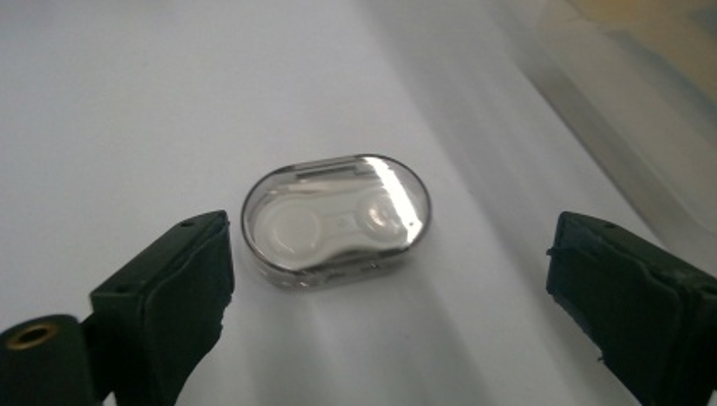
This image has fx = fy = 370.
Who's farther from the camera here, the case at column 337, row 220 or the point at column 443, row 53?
point at column 443, row 53

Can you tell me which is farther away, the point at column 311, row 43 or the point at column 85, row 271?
point at column 311, row 43

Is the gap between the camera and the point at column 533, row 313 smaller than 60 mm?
No.

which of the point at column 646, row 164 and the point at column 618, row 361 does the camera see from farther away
point at column 646, row 164

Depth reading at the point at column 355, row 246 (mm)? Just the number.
129

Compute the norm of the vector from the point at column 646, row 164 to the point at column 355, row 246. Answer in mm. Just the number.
138

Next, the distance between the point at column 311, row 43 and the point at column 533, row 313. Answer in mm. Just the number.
155

